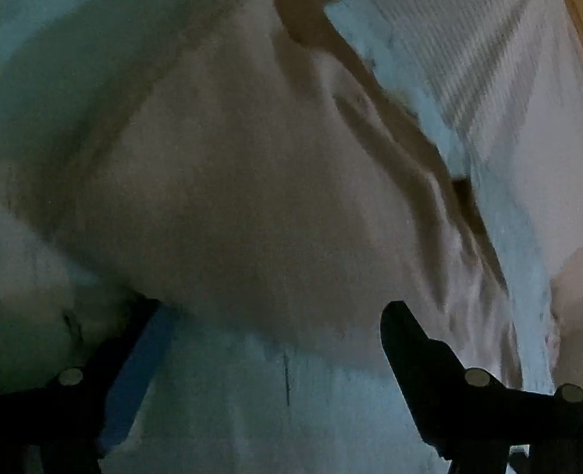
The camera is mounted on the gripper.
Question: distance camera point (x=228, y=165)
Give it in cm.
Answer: Approx. 14.3 centimetres

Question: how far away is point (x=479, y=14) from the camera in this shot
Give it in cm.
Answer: Approx. 43.0 centimetres

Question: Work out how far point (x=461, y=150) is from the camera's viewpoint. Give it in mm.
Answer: Approx. 564 millimetres

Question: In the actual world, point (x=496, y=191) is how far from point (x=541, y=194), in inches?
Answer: Approx. 7.3 inches

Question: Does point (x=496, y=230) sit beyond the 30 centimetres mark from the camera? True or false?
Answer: True

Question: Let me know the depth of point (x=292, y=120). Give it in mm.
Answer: Approx. 183 millimetres

